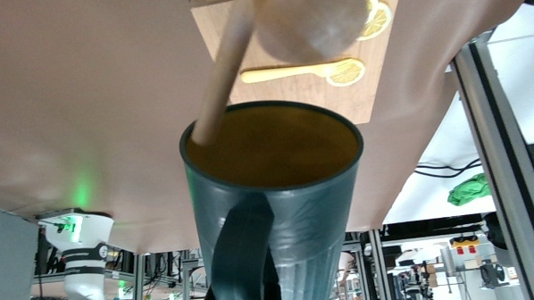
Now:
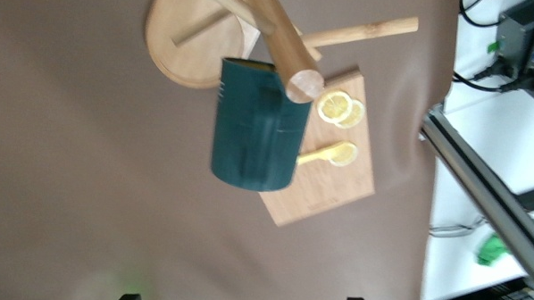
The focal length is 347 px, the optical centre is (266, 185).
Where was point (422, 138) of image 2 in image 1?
[449, 70]
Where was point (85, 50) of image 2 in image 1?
out of view
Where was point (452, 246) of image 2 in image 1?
[429, 183]
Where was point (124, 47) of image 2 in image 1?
out of view
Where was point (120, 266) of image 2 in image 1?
[59, 152]
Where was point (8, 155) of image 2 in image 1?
out of view
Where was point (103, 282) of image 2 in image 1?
[41, 164]
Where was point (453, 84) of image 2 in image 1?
[521, 6]
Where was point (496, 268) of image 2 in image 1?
[462, 206]
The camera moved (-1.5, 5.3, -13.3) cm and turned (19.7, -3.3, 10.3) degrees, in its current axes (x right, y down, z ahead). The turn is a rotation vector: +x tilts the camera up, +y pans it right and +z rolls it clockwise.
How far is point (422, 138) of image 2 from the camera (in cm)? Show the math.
In image 1: (449, 70)
Lens distortion: small
Corrected for the turn = (449, 70) rotated by (-19.7, 3.3, -10.3) degrees = (450, 160)
Shift in x = 450 - 422 = 28 px
Pixels from centre = 450 - 266 = 184 px
Depth = (focal length * move right - pixels from centre * move ahead) / shift = (347 * (-1.5) - 184 * (-13.3)) / 28 = (-520.5 - (-2447.2)) / 28 = 1926.7 / 28 = 68.8 cm
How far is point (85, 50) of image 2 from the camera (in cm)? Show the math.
In image 1: out of view, so can't triangulate
Depth: about 44.9 cm
